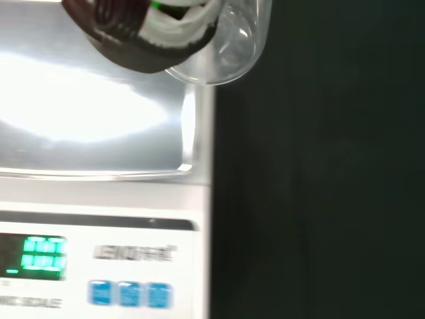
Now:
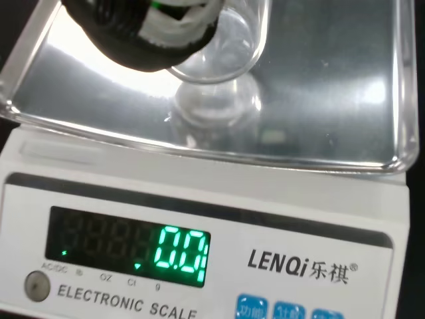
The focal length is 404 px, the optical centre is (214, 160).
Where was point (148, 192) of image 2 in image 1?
[15, 212]
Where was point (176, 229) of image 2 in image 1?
[39, 238]
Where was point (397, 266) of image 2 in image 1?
[200, 242]
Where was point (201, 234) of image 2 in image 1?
[59, 239]
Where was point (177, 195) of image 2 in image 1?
[38, 211]
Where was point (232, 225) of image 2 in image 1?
[82, 229]
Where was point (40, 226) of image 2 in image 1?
out of view
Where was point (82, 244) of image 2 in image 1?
out of view
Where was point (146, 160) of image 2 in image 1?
[12, 187]
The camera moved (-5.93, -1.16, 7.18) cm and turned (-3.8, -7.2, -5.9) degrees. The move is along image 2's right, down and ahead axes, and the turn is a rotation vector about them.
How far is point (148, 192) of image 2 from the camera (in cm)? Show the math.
Same point in image 1: (15, 212)
Lens distortion: small
Corrected for the turn = (15, 212) rotated by (3.8, 7.2, 5.9) degrees = (73, 166)
Disparity in x = 73 - 148 = -75 px
Pixels from centre = 73 - 214 = -141 px
Depth = (focal length · move right - pixels from centre · move ahead) / disparity = (404 · (-5.93) - (-141) · 7.18) / (-75) = (-2395.72 - (-1012.38)) / (-75) = -1383.34 / (-75) = 18.4 cm
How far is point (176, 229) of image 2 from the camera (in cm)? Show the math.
Same point in image 1: (39, 238)
Lens distortion: small
Corrected for the turn = (39, 238) rotated by (3.8, 7.2, 5.9) degrees = (92, 193)
Disparity in x = 92 - 176 = -84 px
Pixels from centre = 92 - 214 = -122 px
Depth = (focal length · move right - pixels from centre · move ahead) / disparity = (404 · (-5.93) - (-122) · 7.18) / (-84) = (-2395.72 - (-875.96)) / (-84) = -1519.76 / (-84) = 18.1 cm
